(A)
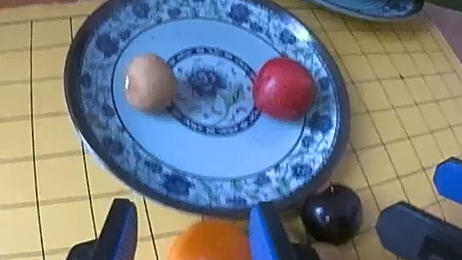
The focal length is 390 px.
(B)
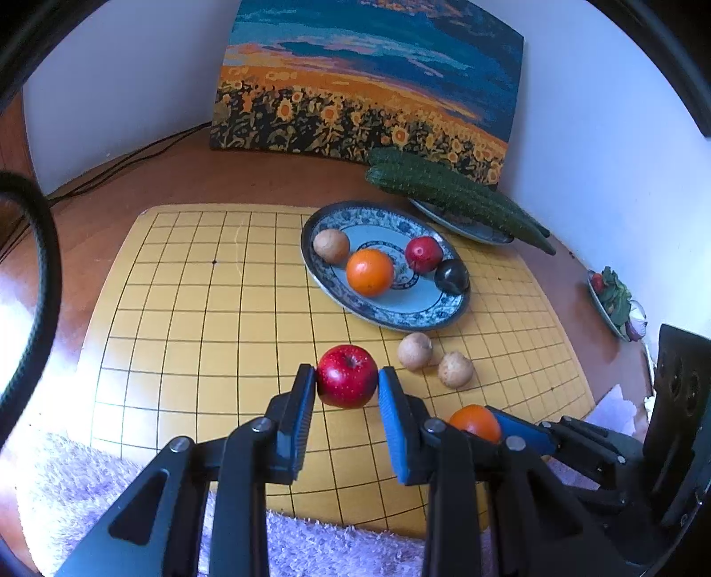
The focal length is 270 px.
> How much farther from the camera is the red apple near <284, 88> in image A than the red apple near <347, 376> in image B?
71 mm
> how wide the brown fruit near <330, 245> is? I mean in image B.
Approximately 27 mm
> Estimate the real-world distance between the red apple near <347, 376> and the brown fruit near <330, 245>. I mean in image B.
Approximately 108 mm
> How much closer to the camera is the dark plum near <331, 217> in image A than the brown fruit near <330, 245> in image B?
36 mm
